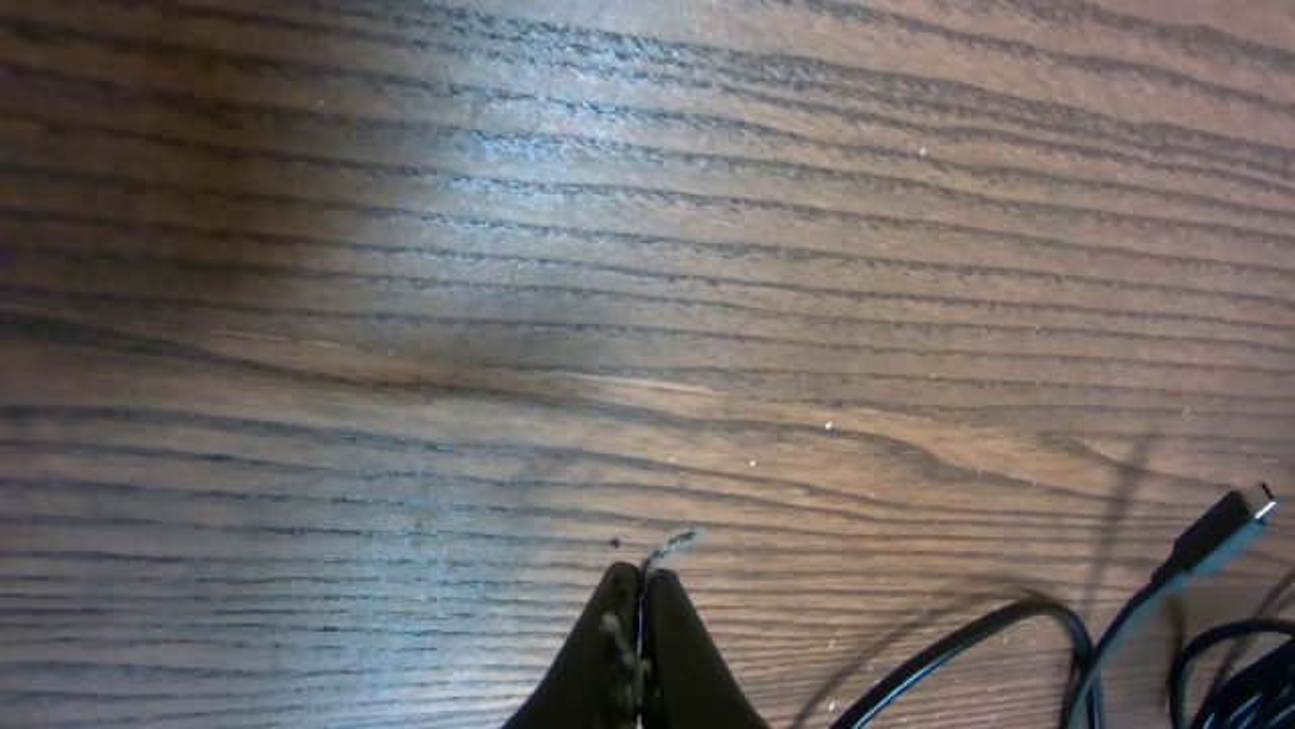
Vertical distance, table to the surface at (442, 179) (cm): 0
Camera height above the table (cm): 11
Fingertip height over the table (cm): 3
